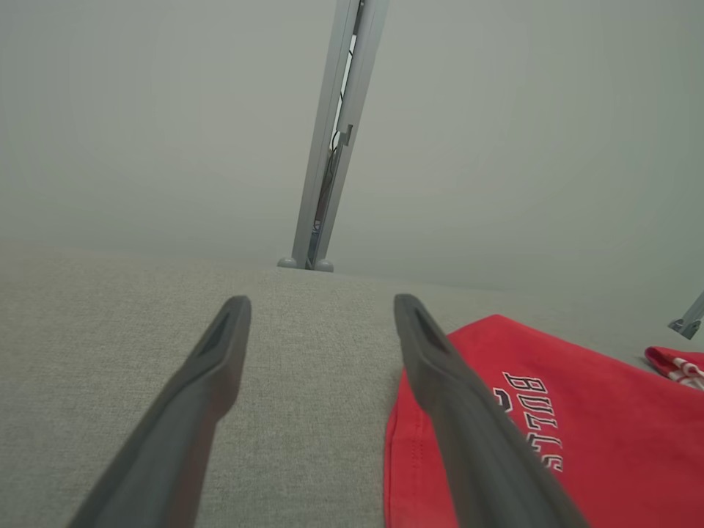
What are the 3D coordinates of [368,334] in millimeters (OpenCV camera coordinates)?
(14, 61, 312)

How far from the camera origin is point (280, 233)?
25.72 inches

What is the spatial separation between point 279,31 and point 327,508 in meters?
0.576

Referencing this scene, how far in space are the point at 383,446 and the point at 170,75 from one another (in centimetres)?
55.8

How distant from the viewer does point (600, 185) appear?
2.405ft

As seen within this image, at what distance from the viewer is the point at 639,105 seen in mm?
670

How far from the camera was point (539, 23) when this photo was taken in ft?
1.910

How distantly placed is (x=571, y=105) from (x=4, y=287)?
0.819 m

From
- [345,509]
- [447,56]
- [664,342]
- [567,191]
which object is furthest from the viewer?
[567,191]

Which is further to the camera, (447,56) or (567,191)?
(567,191)

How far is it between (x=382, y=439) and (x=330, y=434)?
3.2 centimetres

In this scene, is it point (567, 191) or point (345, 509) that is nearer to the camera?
point (345, 509)

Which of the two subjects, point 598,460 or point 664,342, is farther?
point 664,342

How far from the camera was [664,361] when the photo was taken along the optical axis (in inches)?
14.94

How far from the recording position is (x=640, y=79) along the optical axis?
2.128ft

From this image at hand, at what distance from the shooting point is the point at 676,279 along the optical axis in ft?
2.902

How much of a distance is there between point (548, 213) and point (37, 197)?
917 millimetres

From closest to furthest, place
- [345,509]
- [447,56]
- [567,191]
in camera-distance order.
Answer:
[345,509], [447,56], [567,191]

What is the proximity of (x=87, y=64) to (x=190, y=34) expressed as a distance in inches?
5.89

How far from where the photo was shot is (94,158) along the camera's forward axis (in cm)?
53.1

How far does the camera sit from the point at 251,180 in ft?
1.967

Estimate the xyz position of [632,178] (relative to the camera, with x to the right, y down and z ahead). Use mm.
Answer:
(552, -168, 737)

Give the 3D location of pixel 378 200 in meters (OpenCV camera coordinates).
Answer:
(0.048, -0.116, 0.672)
